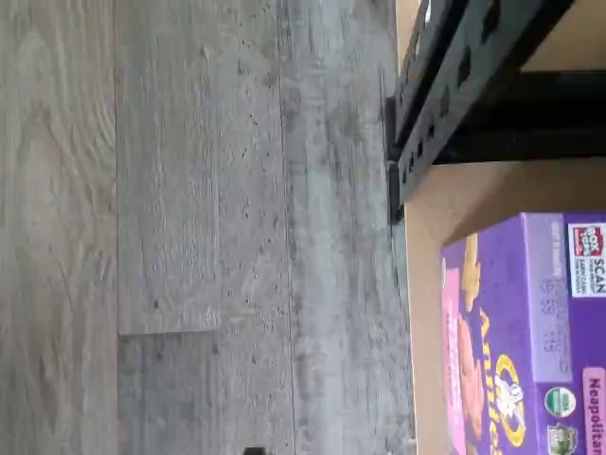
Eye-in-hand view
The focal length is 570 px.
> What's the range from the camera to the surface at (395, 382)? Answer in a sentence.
The distance between the lens and the surface at (395, 382) is 45.8 centimetres.
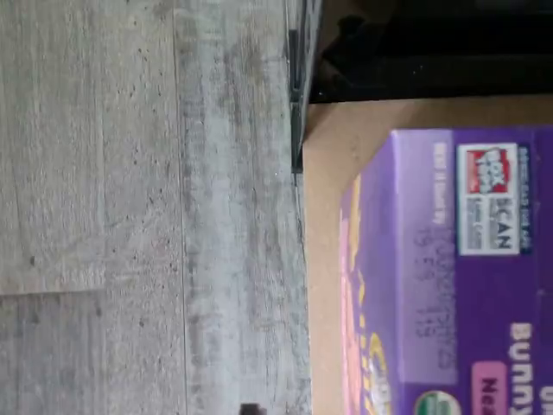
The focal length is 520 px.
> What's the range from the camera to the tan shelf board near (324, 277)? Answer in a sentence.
The distance between the lens and the tan shelf board near (324, 277) is 31.8 centimetres.
